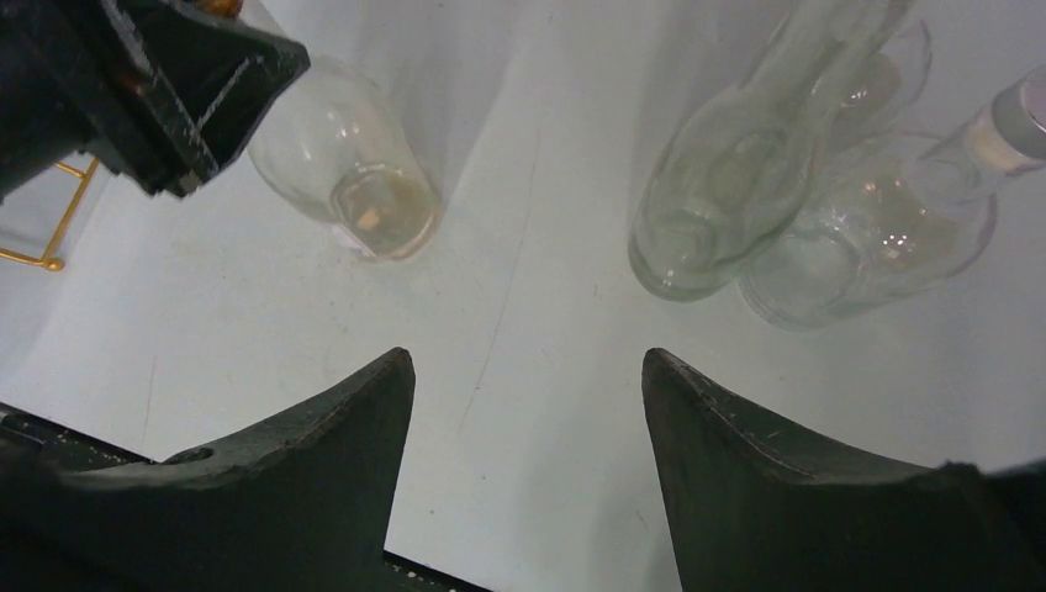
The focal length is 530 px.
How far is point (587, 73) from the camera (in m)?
0.465
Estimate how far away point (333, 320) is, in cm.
42.6
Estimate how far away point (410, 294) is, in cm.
42.7
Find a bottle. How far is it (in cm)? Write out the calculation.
Location: (891, 228)
Opposite edges: (877, 141), (938, 284)
Apparent span = √((938 - 877)² + (284 - 141)²) = 155 px
Actual span ≈ 8.0 cm
Distance = focal length × actual span / apparent span = 530 × 8.0 / 155 = 27.4 cm
